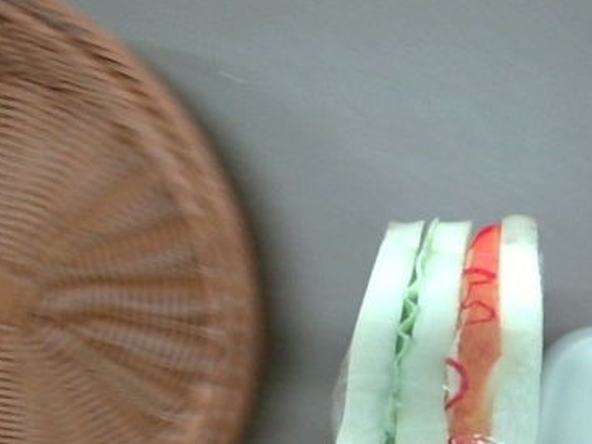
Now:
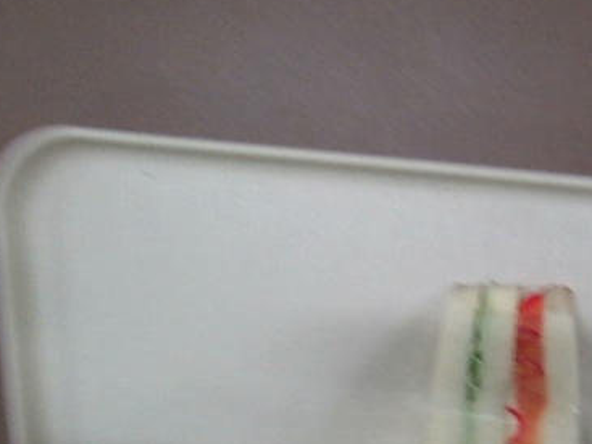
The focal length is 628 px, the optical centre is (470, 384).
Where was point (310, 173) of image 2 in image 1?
out of view
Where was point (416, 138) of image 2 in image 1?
out of view
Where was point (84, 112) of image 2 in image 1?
out of view
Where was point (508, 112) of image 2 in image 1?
out of view
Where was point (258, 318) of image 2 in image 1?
out of view
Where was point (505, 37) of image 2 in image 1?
out of view
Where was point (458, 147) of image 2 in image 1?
out of view
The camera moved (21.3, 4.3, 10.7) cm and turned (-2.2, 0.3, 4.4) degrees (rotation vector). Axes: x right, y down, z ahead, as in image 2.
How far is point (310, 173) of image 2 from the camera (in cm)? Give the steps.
In image 1: out of view, so can't triangulate
Estimated depth ≈ 23.5 cm
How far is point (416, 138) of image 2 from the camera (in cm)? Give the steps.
In image 1: out of view, so can't triangulate
Estimated depth ≈ 23.3 cm
